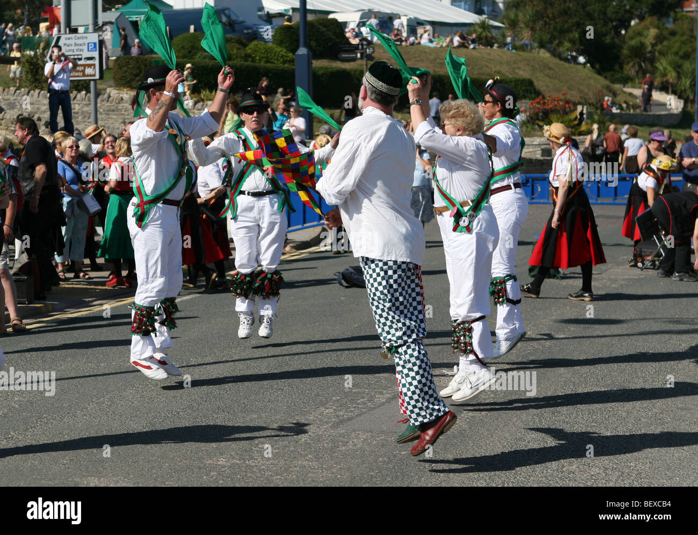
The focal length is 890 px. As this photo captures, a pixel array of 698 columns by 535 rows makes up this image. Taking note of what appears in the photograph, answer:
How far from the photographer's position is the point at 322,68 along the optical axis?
117ft

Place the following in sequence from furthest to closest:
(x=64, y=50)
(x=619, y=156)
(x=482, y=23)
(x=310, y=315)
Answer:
(x=482, y=23) → (x=619, y=156) → (x=64, y=50) → (x=310, y=315)

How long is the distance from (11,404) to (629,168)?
2195 cm

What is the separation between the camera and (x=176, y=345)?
837 centimetres

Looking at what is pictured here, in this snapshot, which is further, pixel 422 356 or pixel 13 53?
pixel 13 53

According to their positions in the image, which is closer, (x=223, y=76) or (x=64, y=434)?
(x=64, y=434)

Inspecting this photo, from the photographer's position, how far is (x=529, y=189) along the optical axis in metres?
24.6

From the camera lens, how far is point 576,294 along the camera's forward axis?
1076 centimetres

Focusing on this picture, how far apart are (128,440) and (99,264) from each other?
8401 millimetres

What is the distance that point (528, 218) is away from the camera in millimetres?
20078

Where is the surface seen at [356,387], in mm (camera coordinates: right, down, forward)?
(55, 913, 6773)

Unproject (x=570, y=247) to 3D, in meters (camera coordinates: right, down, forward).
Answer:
(2.57, -0.24, 10.36)

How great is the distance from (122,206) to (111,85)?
67.3ft

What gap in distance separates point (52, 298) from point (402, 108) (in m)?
31.5

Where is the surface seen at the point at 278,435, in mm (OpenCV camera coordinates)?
(-442, 1056, 5594)

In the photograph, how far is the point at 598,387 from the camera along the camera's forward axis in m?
6.73

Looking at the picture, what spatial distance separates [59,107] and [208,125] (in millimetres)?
19342

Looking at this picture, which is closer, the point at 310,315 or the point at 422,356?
the point at 422,356

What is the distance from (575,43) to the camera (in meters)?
56.9

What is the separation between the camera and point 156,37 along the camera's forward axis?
267 inches

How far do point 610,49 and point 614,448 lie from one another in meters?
59.5

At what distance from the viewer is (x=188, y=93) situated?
27438mm

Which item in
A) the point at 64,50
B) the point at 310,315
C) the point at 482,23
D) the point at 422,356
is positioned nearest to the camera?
the point at 422,356
